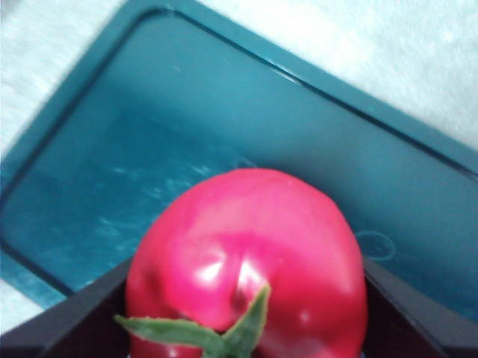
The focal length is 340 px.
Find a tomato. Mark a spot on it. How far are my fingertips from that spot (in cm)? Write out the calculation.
Where the fingertips would meet: at (247, 258), depth ≈ 12.3 cm
Tomato: at (249, 229), depth ≈ 7.3 cm
Ahead = object depth − fingertip depth = 7.3 − 12.3 = -5.0 cm
Right of the fingertips ≈ 0.0 cm
Down from the fingertips ≈ -1.8 cm
Distance = √(ahead² + right² + down²) = √((-5.0)² + 0.0² + (-1.8)²) = 5.3 cm
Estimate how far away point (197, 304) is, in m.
0.067
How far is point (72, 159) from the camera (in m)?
0.164
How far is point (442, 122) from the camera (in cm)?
16.6
